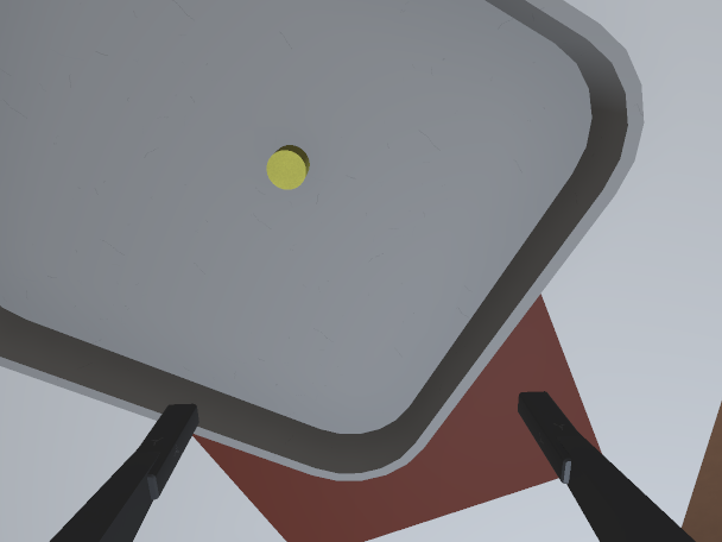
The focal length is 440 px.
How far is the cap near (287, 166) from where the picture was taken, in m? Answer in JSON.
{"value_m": 0.200}
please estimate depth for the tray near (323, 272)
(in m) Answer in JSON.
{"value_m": 0.240}
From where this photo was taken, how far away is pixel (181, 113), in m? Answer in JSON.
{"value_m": 0.205}
